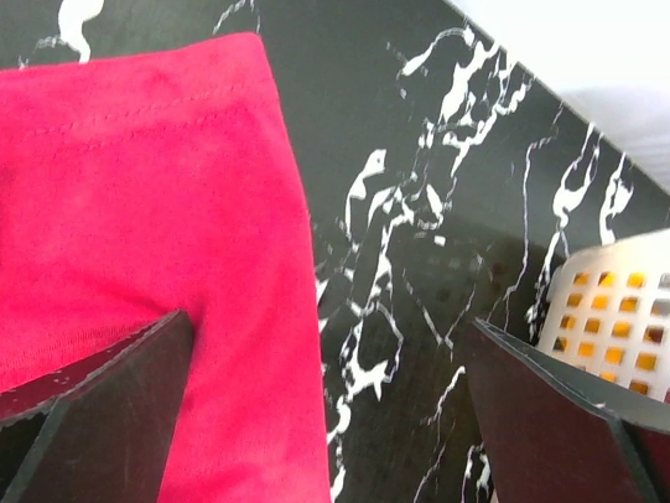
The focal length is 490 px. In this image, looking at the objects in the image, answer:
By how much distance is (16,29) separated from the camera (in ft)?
0.416

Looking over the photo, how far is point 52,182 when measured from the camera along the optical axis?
0.428ft

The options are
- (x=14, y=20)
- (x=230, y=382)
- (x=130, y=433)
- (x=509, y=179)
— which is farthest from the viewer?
(x=509, y=179)

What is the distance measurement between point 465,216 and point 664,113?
0.107 meters

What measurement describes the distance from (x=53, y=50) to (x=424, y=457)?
0.658 feet

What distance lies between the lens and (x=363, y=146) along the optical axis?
0.183 meters

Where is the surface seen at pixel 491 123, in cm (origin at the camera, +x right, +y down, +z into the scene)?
(6.9, -5.6, 21.6)

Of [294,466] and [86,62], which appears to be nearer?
[86,62]

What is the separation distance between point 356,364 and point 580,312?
0.103 meters

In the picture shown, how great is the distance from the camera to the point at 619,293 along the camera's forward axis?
196mm

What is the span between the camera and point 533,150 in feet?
0.760

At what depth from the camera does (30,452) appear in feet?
0.228

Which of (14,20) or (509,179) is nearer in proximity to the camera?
(14,20)

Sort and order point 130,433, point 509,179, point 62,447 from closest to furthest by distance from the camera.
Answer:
point 62,447 → point 130,433 → point 509,179

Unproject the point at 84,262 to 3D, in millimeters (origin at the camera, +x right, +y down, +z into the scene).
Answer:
(-70, 3, 134)

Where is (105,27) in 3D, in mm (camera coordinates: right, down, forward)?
(-65, -63, 137)

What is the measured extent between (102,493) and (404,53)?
0.571ft

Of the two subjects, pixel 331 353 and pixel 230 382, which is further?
pixel 331 353

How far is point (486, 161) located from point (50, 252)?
0.567 ft

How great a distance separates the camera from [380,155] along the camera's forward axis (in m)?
0.188

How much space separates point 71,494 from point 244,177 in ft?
0.333

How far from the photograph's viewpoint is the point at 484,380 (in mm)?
129

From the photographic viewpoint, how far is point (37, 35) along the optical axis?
12.9 cm
